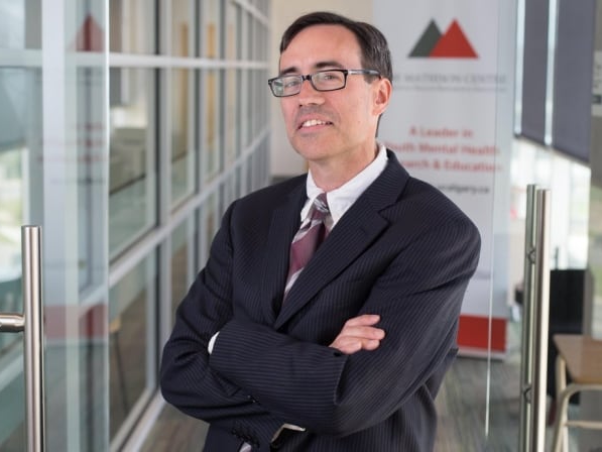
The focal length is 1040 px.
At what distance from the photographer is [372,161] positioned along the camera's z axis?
1.69 meters

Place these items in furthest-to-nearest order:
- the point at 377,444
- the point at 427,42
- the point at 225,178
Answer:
the point at 225,178 → the point at 427,42 → the point at 377,444

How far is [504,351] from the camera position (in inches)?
86.9

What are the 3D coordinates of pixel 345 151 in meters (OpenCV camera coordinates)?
(0.07, -0.12, 1.65)

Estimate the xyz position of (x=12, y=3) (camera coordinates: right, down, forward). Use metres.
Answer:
(-0.46, -0.36, 1.69)

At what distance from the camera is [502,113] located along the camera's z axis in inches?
84.3

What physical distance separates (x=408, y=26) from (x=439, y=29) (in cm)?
8

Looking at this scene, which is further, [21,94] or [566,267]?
[566,267]

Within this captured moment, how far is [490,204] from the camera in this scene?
2.74 meters

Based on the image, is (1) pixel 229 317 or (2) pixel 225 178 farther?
(2) pixel 225 178

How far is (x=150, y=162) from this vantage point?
4393 millimetres

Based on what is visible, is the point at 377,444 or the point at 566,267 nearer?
the point at 377,444

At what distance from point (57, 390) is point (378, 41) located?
837 mm

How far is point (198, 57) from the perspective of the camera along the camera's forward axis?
527 centimetres

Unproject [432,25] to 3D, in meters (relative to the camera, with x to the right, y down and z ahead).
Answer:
(0.35, -0.54, 2.79)

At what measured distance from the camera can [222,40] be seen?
6.19 metres

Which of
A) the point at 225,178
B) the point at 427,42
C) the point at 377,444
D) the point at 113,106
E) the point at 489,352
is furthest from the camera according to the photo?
the point at 225,178

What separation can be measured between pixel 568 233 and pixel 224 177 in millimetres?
4334

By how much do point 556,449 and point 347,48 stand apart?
109cm

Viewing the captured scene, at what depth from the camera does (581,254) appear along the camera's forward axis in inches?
87.3

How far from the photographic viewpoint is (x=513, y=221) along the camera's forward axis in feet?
7.01

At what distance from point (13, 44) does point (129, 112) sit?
2.35 metres

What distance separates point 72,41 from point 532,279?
903 mm
